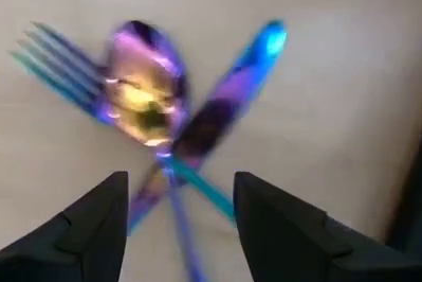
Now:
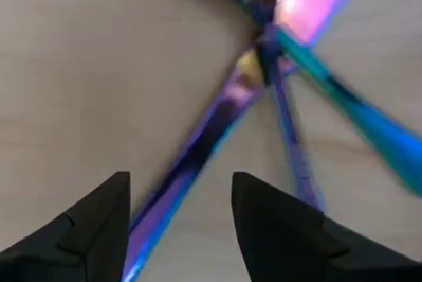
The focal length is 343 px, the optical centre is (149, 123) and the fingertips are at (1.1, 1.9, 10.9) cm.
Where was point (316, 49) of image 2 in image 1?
[200, 173]
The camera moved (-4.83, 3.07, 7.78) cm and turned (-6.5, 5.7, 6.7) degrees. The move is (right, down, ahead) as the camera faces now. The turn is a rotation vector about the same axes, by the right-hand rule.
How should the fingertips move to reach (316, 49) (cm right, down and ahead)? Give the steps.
Match in image 1: (200, 173)
Lens distortion: small
Without the rotation = (200, 173) rotated by (6.5, -5.7, -6.7) degrees = (168, 129)
Shift in x = 168 - 316 = -148 px
Pixels from centre = 168 - 149 = 19 px
Depth = (focal length * move right - pixels from centre * move ahead) / shift = (343 * (-4.83) - 19 * 7.78) / (-148) = (-1656.69 - 147.82) / (-148) = -1804.51 / (-148) = 12.2 cm
Right of the camera = (x - centre x) * depth / focal length = (316 - 149) * 12.2 / 343 = 5.9 cm
Down from the camera = (y - centre y) * depth / focal length = (49 - 123) * 12.2 / 343 = -2.6 cm
Offset = (right, down, depth) - fingertips = (5.9, -2.6, 12.2) - (1.1, 1.9, 10.9) = (4.8, -4.5, 1.3) cm
Between the fingers? no
